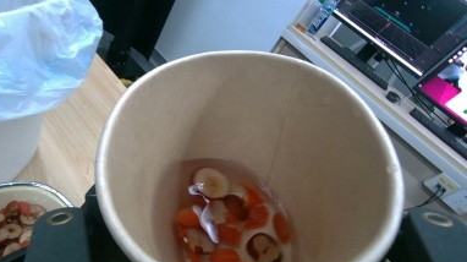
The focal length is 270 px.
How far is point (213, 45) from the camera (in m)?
1.574
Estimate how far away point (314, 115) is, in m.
0.102
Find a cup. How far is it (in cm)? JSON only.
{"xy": [291, 140], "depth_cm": 12.3}
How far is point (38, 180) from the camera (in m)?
0.359
